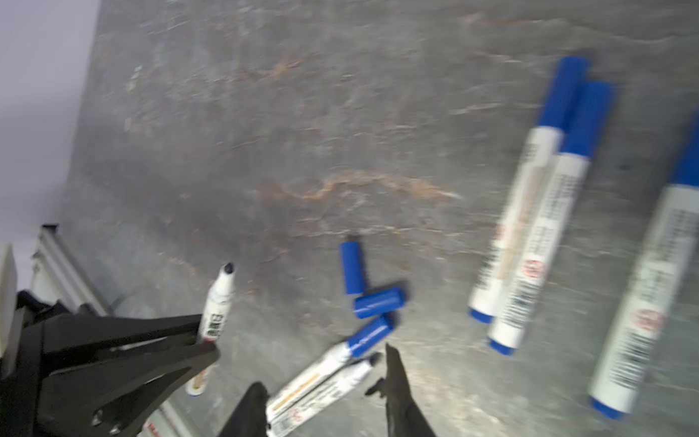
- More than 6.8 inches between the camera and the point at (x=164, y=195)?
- yes
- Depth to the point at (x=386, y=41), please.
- 9.4 inches
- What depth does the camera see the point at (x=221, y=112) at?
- 12.9 inches
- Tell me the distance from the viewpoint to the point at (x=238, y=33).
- 12.6 inches
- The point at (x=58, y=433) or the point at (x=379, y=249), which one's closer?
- the point at (x=58, y=433)
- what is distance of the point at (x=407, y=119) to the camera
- 9.1 inches
